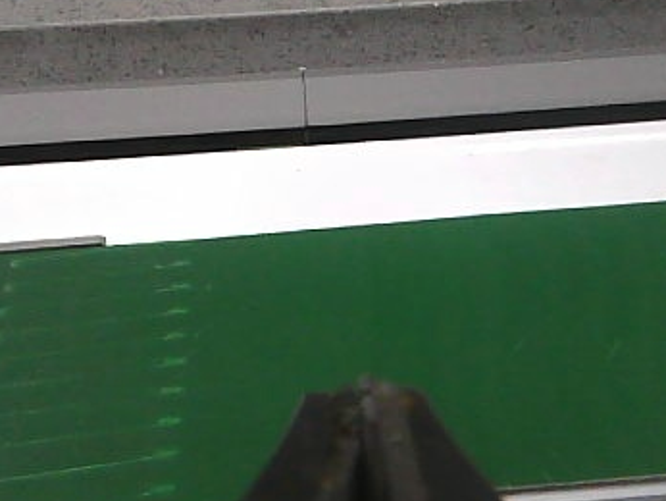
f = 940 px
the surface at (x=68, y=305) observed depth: 0.41 m.
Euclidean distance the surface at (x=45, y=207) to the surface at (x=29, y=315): 0.18 m.
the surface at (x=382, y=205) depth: 0.56 m.
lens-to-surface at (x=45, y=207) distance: 0.57 m.
